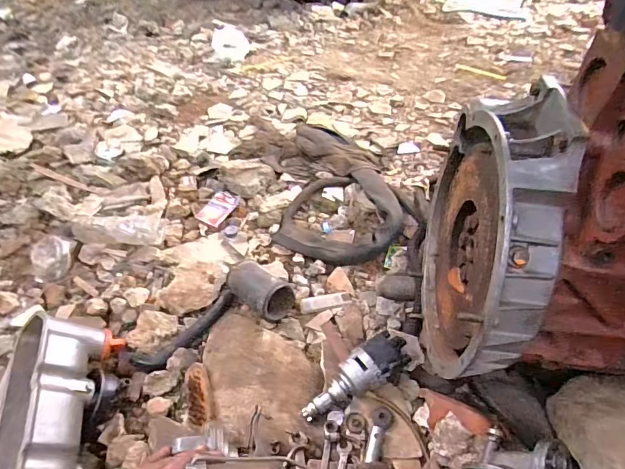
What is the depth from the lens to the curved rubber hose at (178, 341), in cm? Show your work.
Edges: (129, 366), (235, 294)
Physical size parallel to the image plane ~ 23.2 cm
Size in the image = sqrt((235 - 129)**2 + (366 - 294)**2) = 128 px
Focal length ~ 440 px
Depth = focal length * physical size / size in the image = 440 * 23.2 / 128 = 79.8 cm
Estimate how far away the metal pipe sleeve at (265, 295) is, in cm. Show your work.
Edges: (230, 270), (292, 309)
Physical size parallel to the image plane ~ 14.1 cm
Size in the image = sqrt((292 - 230)**2 + (309 - 270)**2) = 73 px
Depth = focal length * physical size / size in the image = 440 * 14.1 / 73 = 85.0 cm
